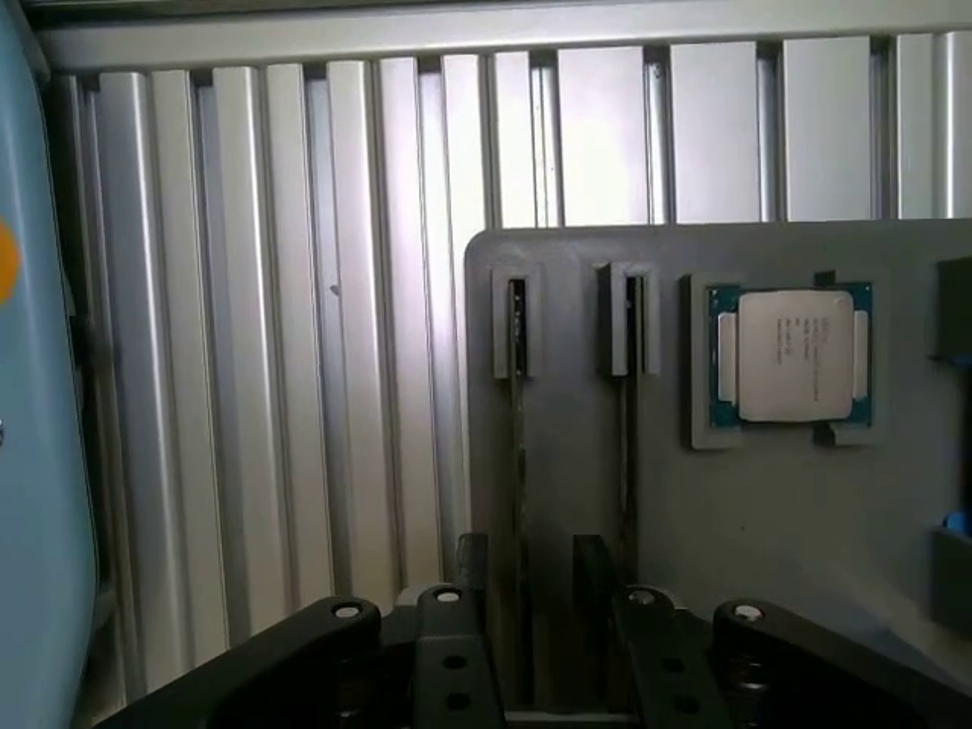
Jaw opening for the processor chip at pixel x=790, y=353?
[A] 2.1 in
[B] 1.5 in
[B]
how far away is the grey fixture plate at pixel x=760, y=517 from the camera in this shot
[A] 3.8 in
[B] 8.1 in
[B]
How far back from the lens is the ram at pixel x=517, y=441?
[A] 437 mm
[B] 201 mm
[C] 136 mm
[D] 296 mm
[B]
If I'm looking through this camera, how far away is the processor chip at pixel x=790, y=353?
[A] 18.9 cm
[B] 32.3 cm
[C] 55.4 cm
[A]
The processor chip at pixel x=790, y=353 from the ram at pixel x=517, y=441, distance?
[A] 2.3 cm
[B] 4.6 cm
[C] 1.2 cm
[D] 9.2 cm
[D]
